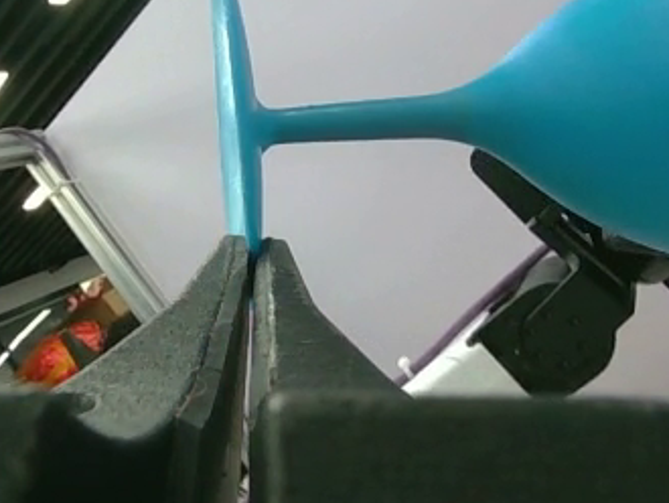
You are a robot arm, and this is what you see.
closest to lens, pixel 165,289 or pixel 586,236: Pixel 586,236
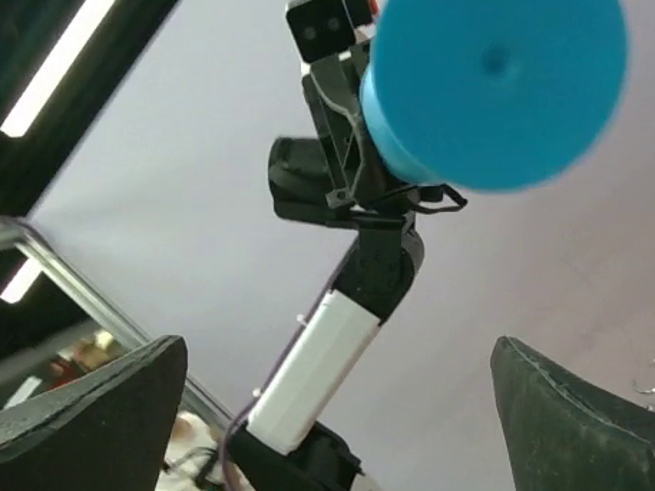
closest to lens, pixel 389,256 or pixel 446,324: Pixel 389,256
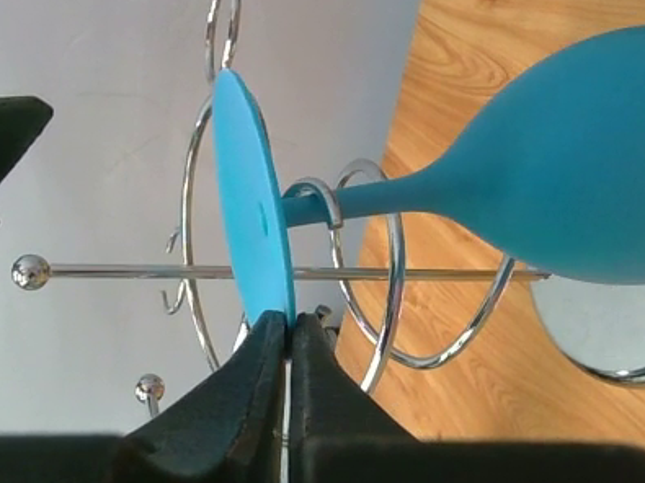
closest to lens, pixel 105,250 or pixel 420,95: Pixel 420,95
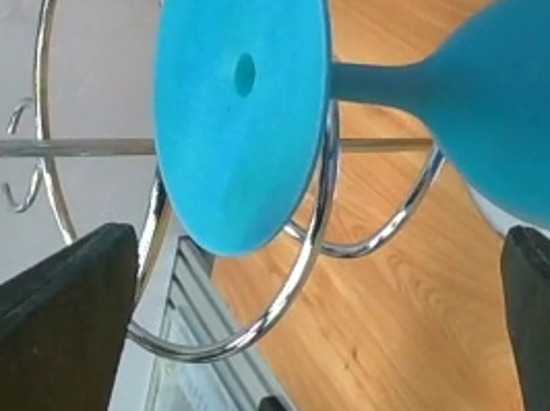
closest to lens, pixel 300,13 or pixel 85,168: Pixel 300,13
